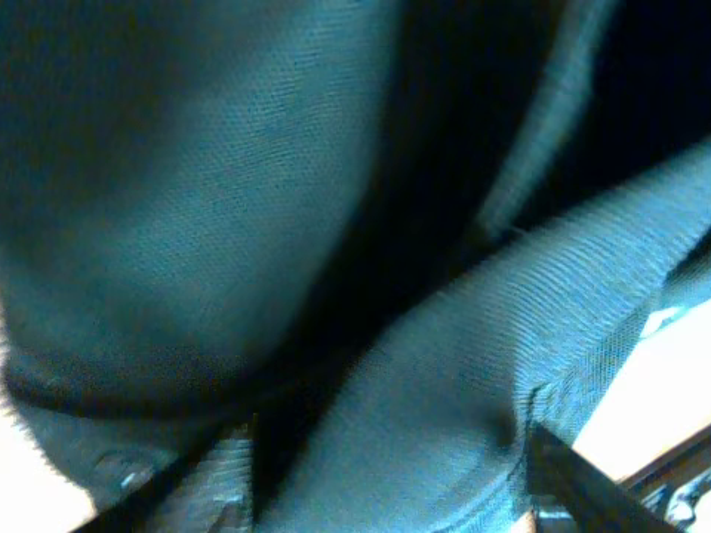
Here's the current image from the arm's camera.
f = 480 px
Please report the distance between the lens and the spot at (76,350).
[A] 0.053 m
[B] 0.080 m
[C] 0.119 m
[C] 0.119 m
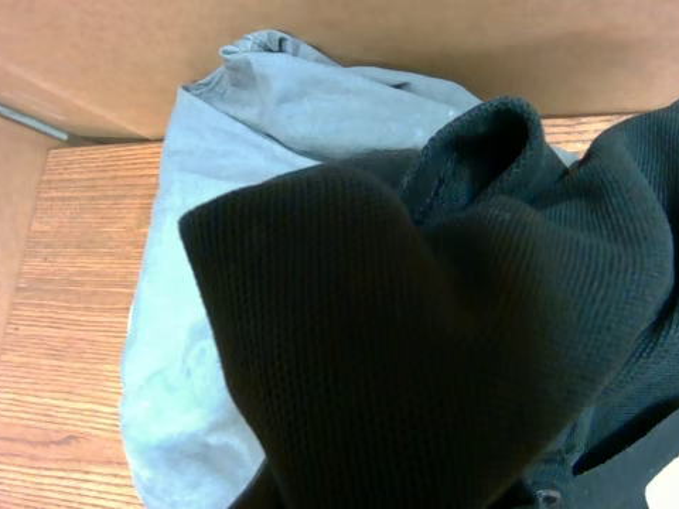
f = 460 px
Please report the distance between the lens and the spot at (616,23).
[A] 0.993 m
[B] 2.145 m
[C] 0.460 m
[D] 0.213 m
[D] 0.213 m
